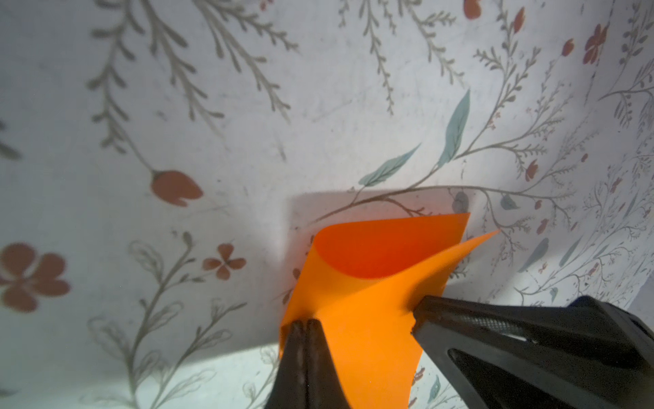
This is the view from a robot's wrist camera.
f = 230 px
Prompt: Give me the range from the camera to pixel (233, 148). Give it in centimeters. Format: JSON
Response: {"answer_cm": 6.4}

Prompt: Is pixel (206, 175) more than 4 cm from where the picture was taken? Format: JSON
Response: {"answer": true}

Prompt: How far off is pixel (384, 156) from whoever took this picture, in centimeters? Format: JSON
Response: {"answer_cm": 8.5}

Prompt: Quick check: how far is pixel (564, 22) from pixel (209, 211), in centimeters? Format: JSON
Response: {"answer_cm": 16.2}

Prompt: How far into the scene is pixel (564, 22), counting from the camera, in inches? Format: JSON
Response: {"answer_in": 3.9}

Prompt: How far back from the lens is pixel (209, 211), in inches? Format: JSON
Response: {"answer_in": 2.6}

